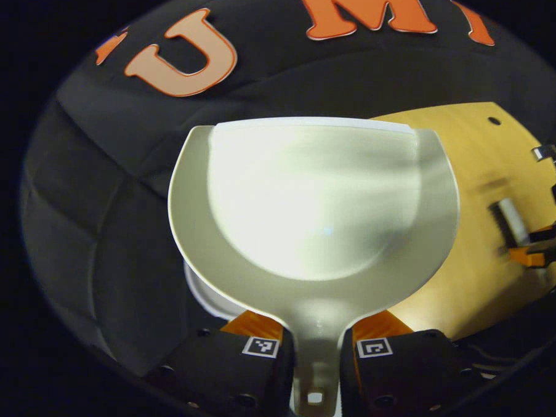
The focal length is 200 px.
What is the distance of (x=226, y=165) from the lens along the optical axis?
165mm

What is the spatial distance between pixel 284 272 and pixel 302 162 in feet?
0.33

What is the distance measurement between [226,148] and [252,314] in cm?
14.7

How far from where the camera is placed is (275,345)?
67mm

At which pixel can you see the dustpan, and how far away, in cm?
[314,198], 15.1 cm

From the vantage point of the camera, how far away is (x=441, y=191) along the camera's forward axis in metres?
0.11

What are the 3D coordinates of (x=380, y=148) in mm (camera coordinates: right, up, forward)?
(82, 57, 139)

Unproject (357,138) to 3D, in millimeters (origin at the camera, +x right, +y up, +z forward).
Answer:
(62, 65, 140)

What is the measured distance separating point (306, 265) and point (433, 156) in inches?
5.76

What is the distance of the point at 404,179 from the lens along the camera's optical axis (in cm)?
13.7

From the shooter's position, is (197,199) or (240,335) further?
(197,199)

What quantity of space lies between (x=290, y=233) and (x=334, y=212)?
39 mm

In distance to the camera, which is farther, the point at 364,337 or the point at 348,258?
the point at 348,258

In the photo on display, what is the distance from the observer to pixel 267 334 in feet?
0.27

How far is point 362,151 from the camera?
142mm

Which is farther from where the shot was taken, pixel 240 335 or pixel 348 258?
pixel 348 258

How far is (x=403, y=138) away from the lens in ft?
0.43

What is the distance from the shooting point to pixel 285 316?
0.314 ft
